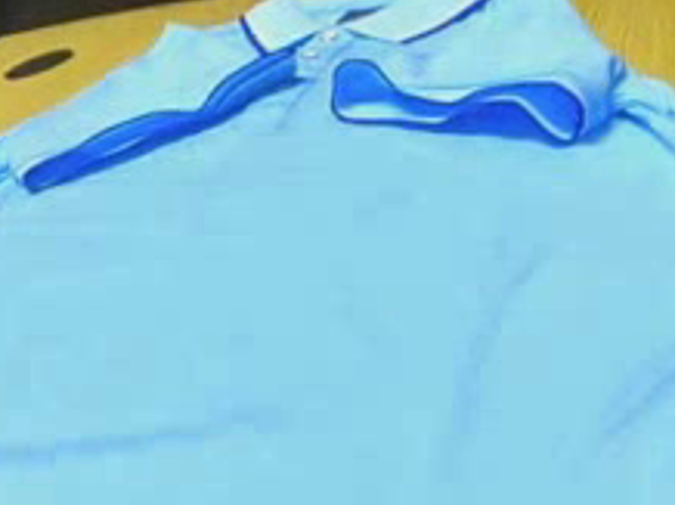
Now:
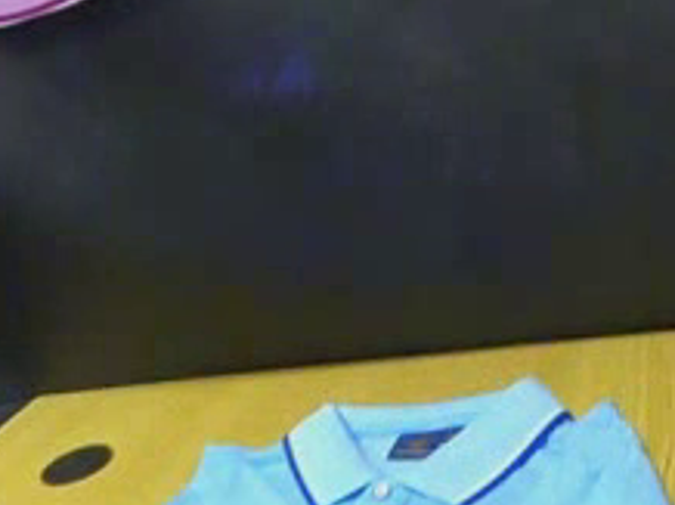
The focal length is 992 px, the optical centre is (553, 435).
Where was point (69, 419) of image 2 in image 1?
[32, 42]
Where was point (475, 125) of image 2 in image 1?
out of view
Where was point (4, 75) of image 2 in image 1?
out of view
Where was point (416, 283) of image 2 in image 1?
out of view
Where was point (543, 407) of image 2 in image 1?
out of view
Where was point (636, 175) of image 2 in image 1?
out of view
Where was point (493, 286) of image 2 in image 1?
out of view
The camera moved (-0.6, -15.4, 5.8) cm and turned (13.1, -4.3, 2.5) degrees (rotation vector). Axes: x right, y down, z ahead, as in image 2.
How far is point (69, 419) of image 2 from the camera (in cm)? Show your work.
Match in image 1: (32, 42)
Lens distortion: too large to triangulate
Depth: about 67.6 cm
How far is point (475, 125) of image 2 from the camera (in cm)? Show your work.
Match in image 1: out of view, so can't triangulate
Depth: about 59.6 cm
